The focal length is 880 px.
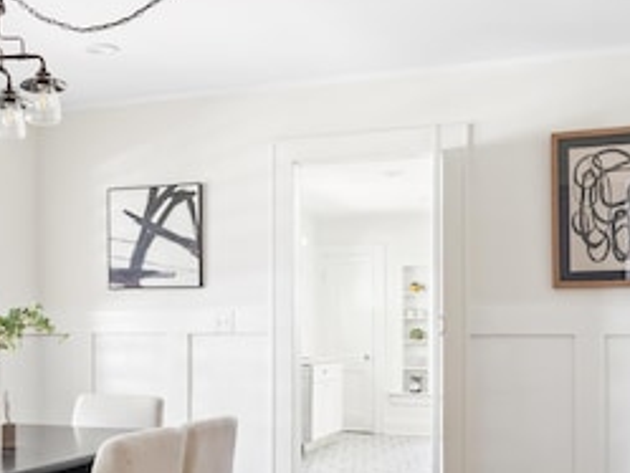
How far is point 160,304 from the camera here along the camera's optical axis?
5160 mm

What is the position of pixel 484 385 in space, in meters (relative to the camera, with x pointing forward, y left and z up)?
(4.56, -0.85, -0.77)

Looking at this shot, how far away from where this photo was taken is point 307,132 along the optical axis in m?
4.99

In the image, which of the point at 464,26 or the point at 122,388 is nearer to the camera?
the point at 464,26

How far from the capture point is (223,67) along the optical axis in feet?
15.5

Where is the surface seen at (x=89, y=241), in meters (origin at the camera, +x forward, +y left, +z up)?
(5.36, 1.40, -0.03)

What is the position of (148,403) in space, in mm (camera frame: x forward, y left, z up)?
(3889, 761, -758)

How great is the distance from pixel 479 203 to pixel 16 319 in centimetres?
252

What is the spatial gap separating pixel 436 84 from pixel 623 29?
91cm

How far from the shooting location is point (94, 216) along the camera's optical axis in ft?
17.6

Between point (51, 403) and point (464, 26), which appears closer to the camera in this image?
point (464, 26)

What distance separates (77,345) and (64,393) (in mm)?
313

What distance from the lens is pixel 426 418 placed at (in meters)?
9.68

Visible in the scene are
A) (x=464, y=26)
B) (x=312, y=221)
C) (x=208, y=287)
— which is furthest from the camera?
(x=312, y=221)

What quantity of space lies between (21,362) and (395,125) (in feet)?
8.51

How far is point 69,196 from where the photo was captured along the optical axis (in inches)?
214

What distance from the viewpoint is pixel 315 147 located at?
4.93m

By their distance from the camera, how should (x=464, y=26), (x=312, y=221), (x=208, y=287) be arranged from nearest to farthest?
(x=464, y=26) < (x=208, y=287) < (x=312, y=221)

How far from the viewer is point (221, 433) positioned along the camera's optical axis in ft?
9.51

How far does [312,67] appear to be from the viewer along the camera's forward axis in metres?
4.76

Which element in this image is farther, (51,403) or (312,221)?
(312,221)

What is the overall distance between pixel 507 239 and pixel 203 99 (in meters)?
1.90

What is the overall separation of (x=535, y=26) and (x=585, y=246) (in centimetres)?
107
